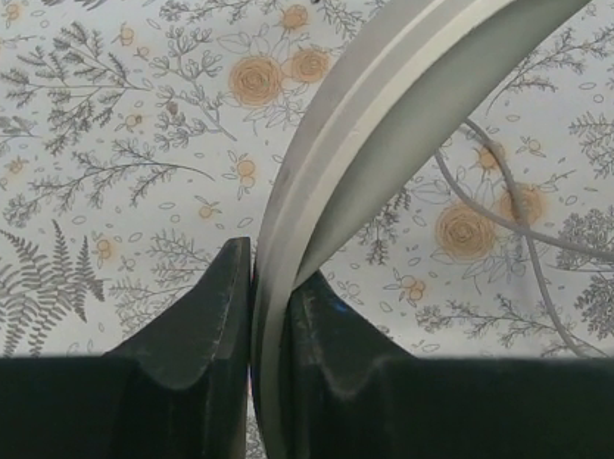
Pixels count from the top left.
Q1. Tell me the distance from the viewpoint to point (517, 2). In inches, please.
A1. 4.0 inches.

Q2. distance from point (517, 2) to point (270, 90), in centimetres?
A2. 32.6 centimetres.

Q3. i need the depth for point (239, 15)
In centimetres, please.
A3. 42.2 centimetres.

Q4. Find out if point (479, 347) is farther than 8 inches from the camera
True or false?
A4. True.

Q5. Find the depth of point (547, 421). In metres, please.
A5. 0.033 metres.

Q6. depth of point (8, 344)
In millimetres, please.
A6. 410 millimetres.

